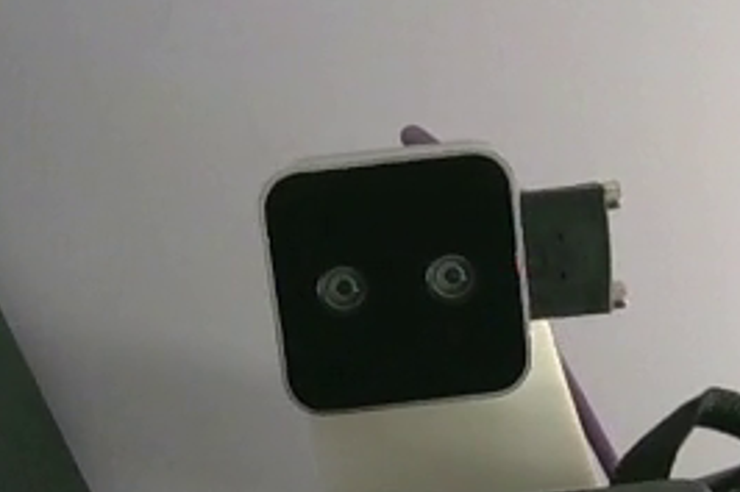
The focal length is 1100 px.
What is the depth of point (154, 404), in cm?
77.1
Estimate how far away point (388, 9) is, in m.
0.73
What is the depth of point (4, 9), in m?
0.74
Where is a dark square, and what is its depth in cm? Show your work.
Pixel: (401, 343)
Endpoints: (275, 295), (519, 267)
Size in the image = sqrt((519 - 275)**2 + (295 - 267)**2) = 246 px
Physical size ~ 4.0 cm
Depth = focal length * physical size / size in the image = 1100 * 4.0 / 246 = 17.9 cm
